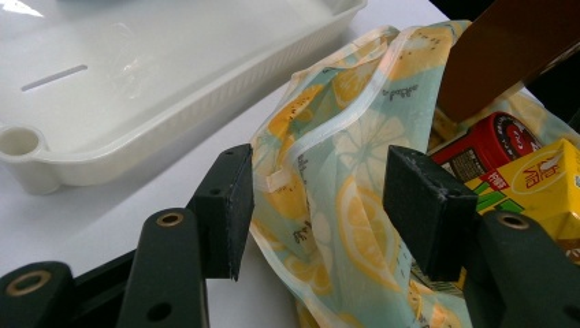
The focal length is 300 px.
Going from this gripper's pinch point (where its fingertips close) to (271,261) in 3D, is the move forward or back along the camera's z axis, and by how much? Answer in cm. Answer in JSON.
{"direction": "forward", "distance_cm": 3.0}

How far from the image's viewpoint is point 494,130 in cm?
21.7

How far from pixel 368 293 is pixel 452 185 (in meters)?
0.06

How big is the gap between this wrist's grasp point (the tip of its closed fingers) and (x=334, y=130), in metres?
0.03

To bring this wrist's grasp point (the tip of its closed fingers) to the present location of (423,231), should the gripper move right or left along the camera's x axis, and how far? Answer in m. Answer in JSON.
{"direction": "right", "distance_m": 0.025}

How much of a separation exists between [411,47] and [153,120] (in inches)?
5.01

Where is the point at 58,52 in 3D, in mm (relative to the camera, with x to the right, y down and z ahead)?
(-137, -66, 174)

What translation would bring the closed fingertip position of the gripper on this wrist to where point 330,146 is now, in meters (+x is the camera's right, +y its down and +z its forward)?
(0.008, -0.009, 0.016)

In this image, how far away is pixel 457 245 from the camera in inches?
2.87

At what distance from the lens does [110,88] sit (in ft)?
0.58

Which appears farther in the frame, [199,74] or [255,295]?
[199,74]

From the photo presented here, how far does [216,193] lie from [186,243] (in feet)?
0.06

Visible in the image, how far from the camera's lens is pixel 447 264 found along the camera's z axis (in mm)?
74

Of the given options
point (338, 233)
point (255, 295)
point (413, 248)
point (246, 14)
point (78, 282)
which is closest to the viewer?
point (78, 282)

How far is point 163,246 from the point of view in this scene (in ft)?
0.20

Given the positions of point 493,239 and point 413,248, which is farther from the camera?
point 413,248

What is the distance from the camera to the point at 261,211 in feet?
0.48

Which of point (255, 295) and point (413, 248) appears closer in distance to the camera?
point (413, 248)

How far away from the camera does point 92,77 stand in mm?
176

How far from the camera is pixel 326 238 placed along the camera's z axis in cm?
12.2

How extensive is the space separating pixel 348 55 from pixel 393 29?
58mm

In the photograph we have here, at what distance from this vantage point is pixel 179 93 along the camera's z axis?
19.7 centimetres

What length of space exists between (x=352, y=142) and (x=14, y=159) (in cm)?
13.3

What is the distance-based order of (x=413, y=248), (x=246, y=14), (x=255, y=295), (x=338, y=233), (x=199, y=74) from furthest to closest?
(x=246, y=14) → (x=199, y=74) → (x=255, y=295) → (x=338, y=233) → (x=413, y=248)

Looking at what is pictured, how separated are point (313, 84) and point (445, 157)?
0.464 ft

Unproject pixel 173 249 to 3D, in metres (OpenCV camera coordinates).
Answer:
(-0.024, 0.017, 0.060)

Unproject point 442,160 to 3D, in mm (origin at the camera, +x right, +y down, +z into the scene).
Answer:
(128, -3, 247)
